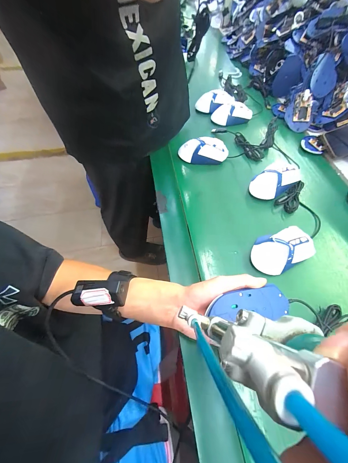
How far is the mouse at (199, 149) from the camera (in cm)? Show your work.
Edges: (177, 151), (228, 151)
Actual size ≈ 12.7 cm
Size in pixels = 228 - 177 = 51 px
Focal length ≈ 200 px
Depth = focal length * actual size / size in pixels = 200 * 12.7 / 51 = 49.8 cm
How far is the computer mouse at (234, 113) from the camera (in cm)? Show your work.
Edges: (210, 118), (252, 111)
Actual size ≈ 12.6 cm
Size in pixels = sqrt((252 - 210)^2 + (118 - 111)^2) = 43 px
Depth = focal length * actual size / size in pixels = 200 * 12.6 / 43 = 58.6 cm
